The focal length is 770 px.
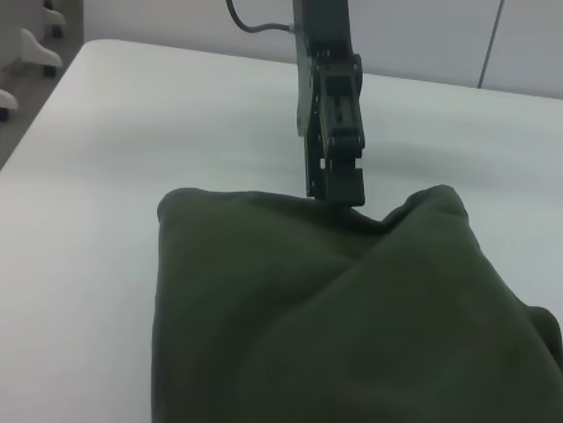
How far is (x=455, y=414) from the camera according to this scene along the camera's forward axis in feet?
1.072

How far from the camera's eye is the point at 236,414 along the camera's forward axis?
32.3 centimetres

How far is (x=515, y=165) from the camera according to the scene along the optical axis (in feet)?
2.088

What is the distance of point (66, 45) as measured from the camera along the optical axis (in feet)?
9.754

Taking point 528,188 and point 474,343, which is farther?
point 528,188

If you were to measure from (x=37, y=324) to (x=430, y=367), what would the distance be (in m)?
0.189

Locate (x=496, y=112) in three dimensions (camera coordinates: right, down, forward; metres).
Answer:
(0.211, -0.098, 0.749)

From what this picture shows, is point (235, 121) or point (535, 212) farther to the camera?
point (235, 121)

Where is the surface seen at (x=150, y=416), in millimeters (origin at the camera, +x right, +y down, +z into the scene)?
(-57, 89, 336)

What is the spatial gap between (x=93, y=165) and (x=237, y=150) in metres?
0.110

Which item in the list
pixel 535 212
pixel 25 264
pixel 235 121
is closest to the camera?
pixel 25 264

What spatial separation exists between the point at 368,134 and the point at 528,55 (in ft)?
0.820

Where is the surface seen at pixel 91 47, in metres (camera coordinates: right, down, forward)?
(-0.175, -0.152, 0.742)

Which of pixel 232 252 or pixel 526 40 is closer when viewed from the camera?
pixel 232 252

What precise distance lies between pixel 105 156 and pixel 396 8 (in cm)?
37.0

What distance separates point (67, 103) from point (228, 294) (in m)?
0.309

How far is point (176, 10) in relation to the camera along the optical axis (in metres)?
0.772

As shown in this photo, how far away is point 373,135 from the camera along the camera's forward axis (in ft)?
2.162

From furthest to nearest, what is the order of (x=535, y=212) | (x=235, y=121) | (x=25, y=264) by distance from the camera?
(x=235, y=121) → (x=535, y=212) → (x=25, y=264)

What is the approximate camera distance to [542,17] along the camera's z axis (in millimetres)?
782

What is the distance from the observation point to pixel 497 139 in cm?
68.6

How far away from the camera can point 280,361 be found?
0.349 metres

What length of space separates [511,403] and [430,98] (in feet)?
1.562
